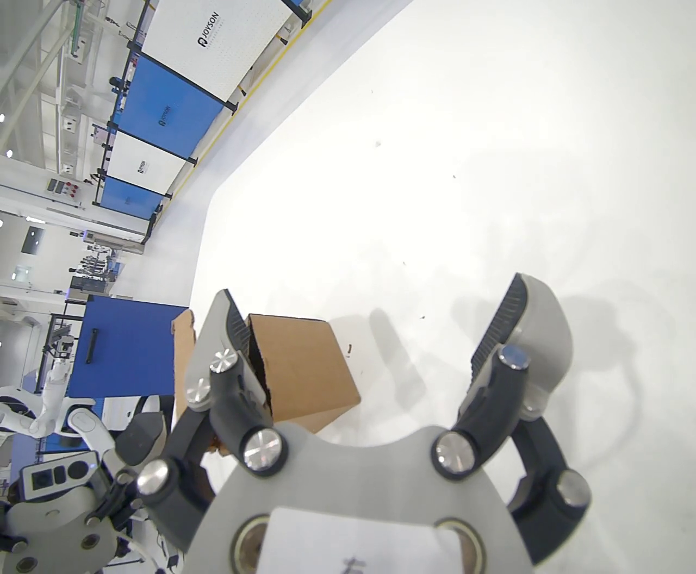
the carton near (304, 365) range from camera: 19.7 centimetres
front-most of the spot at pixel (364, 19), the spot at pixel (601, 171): the spot at pixel (601, 171)
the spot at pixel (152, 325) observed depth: 113.6 centimetres
